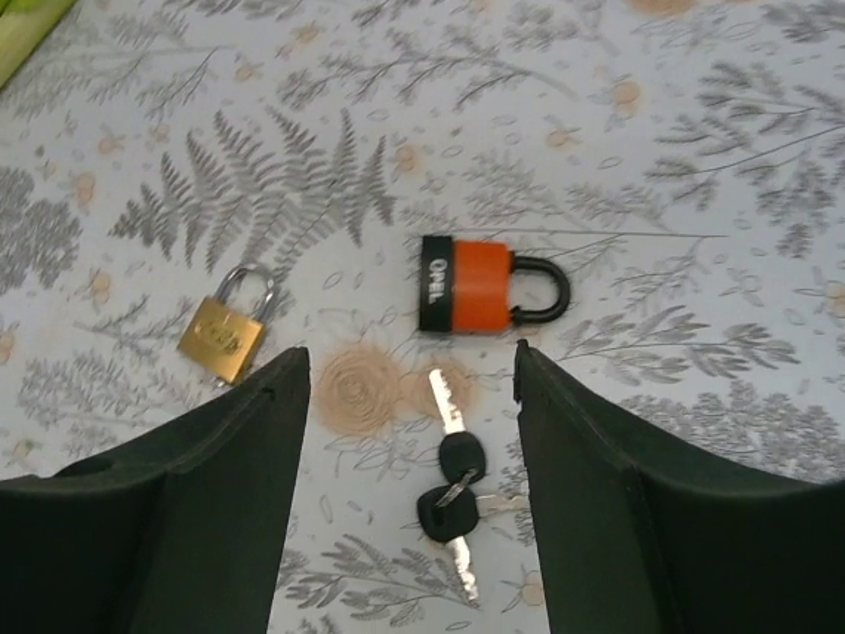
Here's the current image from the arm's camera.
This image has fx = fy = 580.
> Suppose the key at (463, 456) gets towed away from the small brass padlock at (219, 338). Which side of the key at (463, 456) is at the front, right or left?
right
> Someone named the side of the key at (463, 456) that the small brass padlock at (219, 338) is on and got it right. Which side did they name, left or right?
left
